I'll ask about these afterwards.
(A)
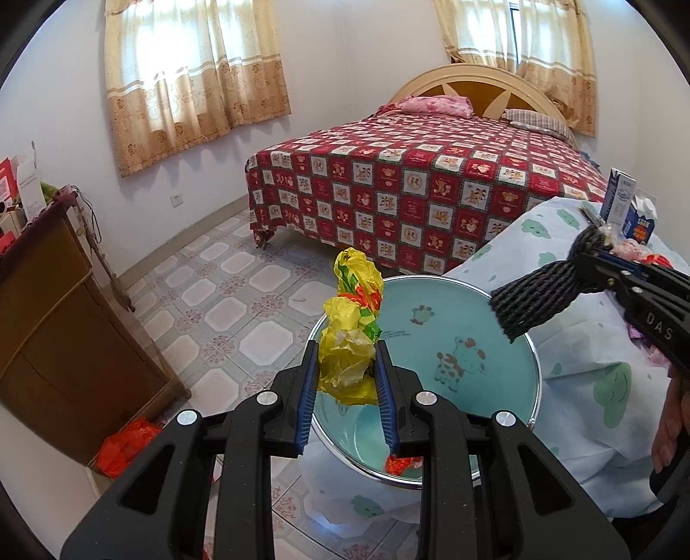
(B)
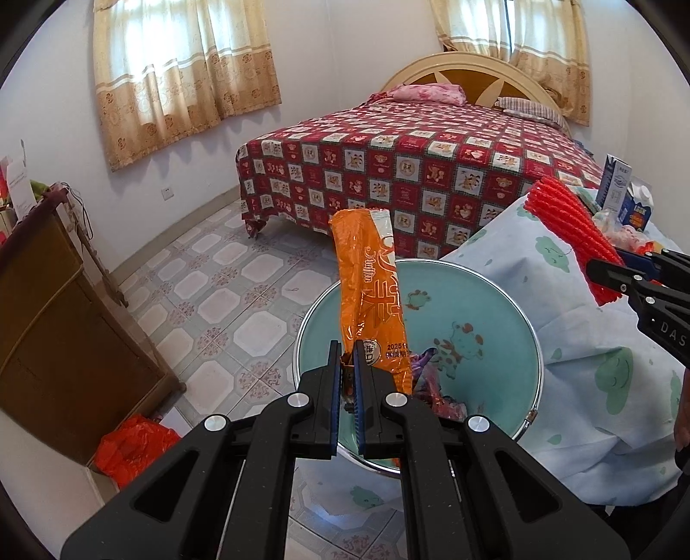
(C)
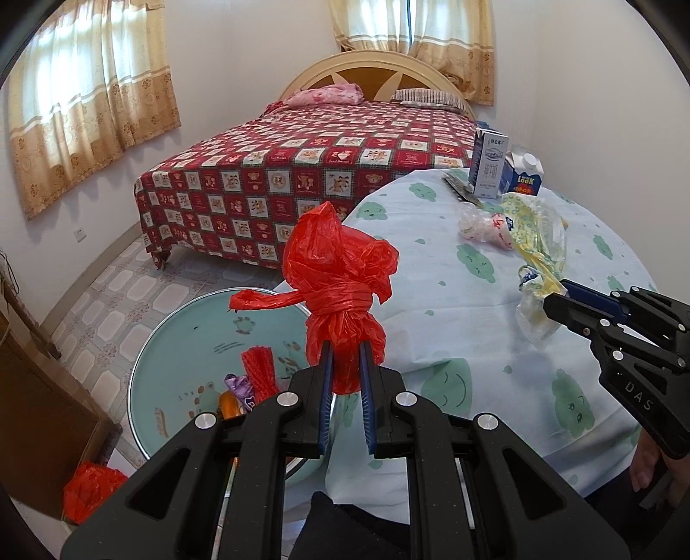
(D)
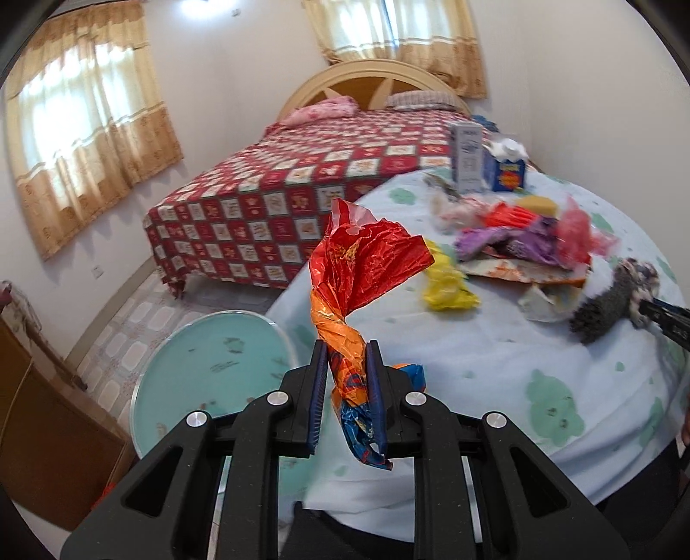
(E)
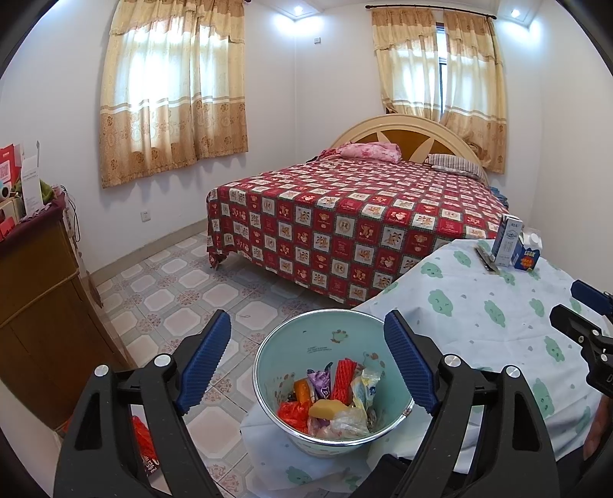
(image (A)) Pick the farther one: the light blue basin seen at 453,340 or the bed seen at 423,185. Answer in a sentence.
The bed sits farther back.

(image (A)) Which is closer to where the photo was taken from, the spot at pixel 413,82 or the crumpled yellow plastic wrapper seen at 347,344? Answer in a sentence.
The crumpled yellow plastic wrapper seen at 347,344 is nearer the lens.

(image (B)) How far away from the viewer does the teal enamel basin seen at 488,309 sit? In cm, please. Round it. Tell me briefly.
About 26cm from the camera.

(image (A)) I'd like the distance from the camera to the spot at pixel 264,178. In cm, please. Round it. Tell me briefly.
119cm, roughly.

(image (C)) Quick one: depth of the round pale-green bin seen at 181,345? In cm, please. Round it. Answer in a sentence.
Its depth is about 27cm.

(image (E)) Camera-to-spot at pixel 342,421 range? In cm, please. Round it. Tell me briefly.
26cm, roughly.

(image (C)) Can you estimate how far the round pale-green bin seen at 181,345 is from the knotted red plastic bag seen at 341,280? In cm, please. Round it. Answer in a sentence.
I'd say 26cm.

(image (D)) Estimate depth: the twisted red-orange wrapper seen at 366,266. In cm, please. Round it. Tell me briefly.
About 15cm.

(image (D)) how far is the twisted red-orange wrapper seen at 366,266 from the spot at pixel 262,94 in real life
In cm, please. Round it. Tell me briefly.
approx 308cm

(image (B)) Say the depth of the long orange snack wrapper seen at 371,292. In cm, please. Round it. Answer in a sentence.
The camera is 14cm from the long orange snack wrapper seen at 371,292.

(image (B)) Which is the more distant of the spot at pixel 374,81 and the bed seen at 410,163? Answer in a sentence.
That's the spot at pixel 374,81.

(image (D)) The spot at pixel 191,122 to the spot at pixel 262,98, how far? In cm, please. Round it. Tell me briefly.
Best guess: 83cm.

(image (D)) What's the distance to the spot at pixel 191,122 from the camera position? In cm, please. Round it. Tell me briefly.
Depth: 192cm.

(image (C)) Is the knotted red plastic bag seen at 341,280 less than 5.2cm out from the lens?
nope

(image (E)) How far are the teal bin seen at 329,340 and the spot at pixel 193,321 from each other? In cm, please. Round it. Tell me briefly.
roughly 100cm

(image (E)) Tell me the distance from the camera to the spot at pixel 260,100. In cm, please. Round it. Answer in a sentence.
The camera is 227cm from the spot at pixel 260,100.

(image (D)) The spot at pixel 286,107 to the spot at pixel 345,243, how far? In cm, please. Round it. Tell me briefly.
Around 287cm, point to point.

